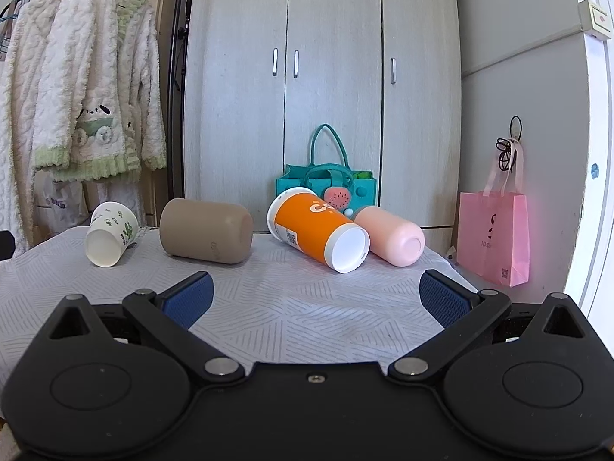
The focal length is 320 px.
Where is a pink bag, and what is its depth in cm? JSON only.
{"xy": [494, 241], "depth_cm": 84.5}
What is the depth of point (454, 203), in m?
1.23
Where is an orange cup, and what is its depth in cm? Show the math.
Location: (318, 230)
Edges: (305, 254), (332, 206)
Apparent size = sqrt((332 - 305)^2 + (254 - 206)^2) = 55 px
Real size ≈ 6.8 cm
Distance = focal length * real size / apparent size = 320 * 6.8 / 55 = 39.6 cm
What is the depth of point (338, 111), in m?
1.08
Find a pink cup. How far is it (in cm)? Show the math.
Location: (391, 237)
Edges: (377, 255), (397, 215)
Apparent size = sqrt((397 - 377)^2 + (255 - 215)^2) = 45 px
Real size ≈ 5.7 cm
Distance = focal length * real size / apparent size = 320 * 5.7 / 45 = 40.5 cm
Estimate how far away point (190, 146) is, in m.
1.03
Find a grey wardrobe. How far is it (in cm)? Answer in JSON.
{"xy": [324, 73], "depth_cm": 105.1}
